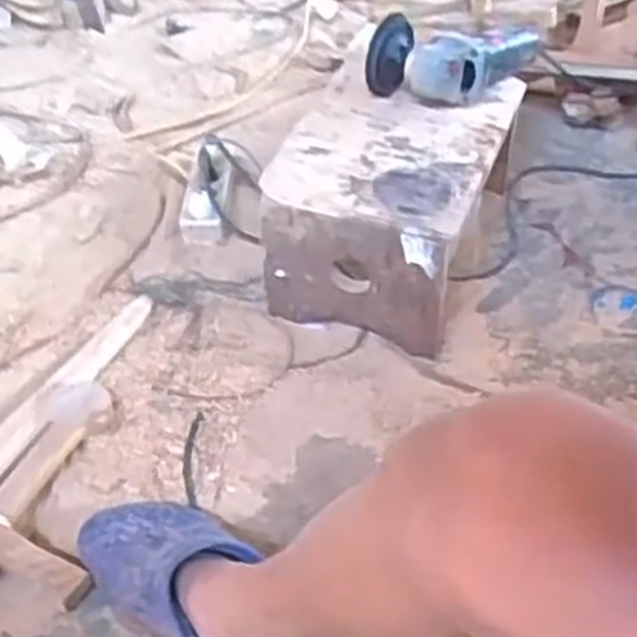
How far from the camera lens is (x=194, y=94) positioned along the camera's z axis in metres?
1.522

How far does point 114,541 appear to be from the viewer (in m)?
0.819

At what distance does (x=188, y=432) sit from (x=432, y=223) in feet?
1.144

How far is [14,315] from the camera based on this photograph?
1.148 metres

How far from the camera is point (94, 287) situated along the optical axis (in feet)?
3.849

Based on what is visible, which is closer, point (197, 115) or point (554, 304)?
point (554, 304)

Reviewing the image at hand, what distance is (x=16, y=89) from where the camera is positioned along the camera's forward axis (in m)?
1.553

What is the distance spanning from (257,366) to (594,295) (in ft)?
1.527

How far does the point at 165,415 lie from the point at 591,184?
759 mm

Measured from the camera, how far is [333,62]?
1570mm

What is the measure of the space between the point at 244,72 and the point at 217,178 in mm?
391

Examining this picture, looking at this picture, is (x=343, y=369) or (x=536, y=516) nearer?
(x=536, y=516)

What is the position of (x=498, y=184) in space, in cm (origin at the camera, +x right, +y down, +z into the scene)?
(26.9, -19.8, 133.1)

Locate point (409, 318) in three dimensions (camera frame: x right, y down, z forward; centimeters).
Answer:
(10.8, 0.1, 105.3)

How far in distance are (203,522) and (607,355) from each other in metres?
0.551

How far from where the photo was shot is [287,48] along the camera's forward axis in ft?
5.563

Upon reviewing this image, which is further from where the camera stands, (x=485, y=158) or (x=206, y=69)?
(x=206, y=69)

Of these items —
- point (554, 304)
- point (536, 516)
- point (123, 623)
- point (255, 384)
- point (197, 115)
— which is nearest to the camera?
point (536, 516)

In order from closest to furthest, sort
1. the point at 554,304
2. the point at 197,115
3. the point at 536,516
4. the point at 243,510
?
the point at 536,516, the point at 243,510, the point at 554,304, the point at 197,115

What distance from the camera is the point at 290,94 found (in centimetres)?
154.7

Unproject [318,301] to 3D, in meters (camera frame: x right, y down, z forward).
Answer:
(0.002, -0.019, 1.094)

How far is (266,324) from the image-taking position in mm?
1124

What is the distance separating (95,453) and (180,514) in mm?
166
